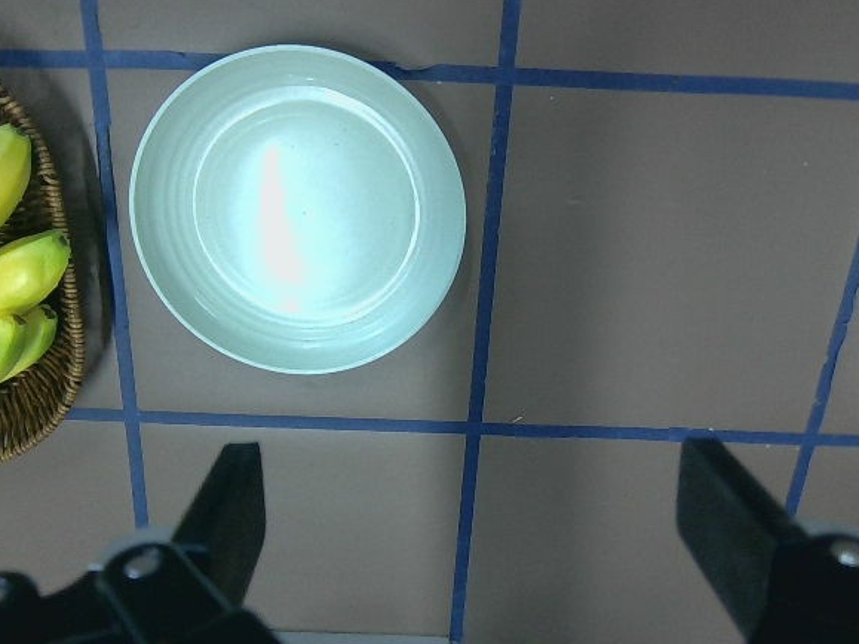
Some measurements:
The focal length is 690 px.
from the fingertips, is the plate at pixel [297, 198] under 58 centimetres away yes
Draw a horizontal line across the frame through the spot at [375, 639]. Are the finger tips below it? no
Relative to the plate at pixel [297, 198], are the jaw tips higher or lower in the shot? lower
